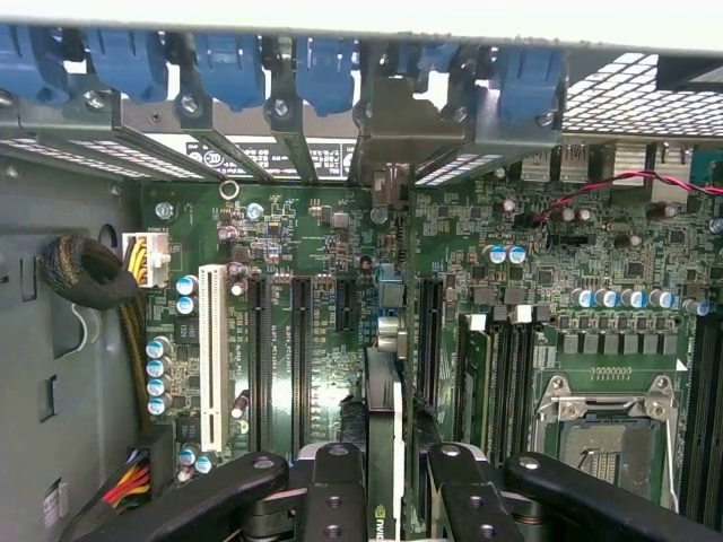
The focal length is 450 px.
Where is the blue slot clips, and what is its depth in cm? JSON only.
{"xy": [323, 68], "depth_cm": 8.7}
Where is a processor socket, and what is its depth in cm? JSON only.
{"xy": [606, 434], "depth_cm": 22.7}
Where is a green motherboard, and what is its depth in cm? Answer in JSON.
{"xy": [328, 350], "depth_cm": 21.6}
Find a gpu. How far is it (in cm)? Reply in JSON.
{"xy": [383, 394], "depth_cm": 14.2}
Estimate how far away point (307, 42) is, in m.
0.083
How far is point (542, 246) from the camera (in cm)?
21.7
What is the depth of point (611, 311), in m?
0.222
